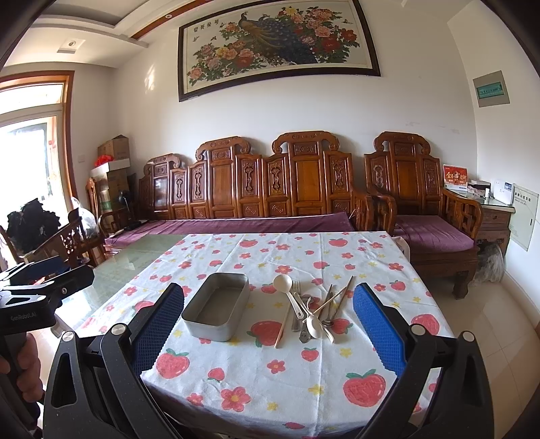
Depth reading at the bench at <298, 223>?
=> 5 feet.
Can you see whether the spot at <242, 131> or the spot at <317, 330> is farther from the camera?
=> The spot at <242, 131>.
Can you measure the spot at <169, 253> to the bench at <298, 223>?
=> 3 feet.
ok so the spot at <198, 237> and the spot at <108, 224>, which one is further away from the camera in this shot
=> The spot at <108, 224>.
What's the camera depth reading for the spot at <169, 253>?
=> 3 feet.
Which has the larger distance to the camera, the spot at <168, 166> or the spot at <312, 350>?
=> The spot at <168, 166>.
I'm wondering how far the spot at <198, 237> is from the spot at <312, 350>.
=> 3 feet.
